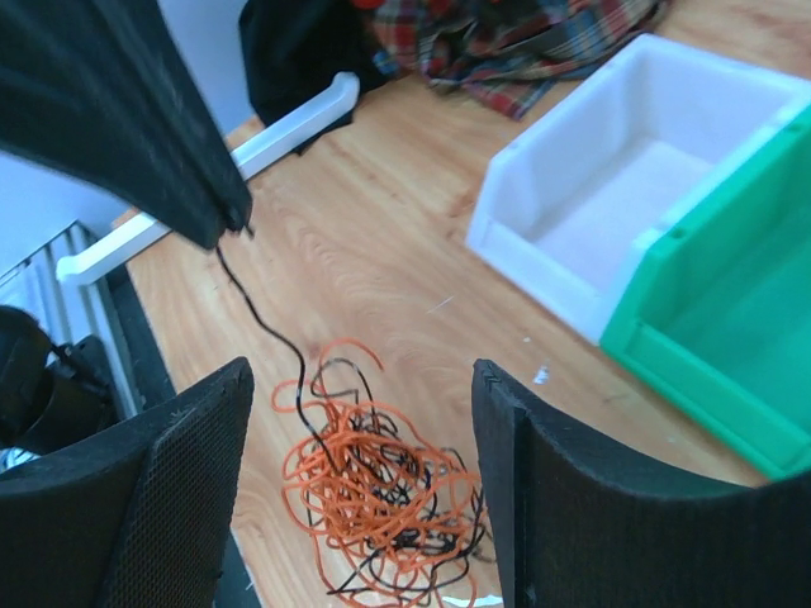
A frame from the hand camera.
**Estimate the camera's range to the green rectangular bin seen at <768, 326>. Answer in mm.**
about 313 millimetres

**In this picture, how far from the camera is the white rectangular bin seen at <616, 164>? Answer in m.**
about 0.413 metres

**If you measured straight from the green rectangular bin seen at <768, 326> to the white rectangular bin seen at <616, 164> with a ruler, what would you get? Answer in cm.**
about 16.2 centimetres

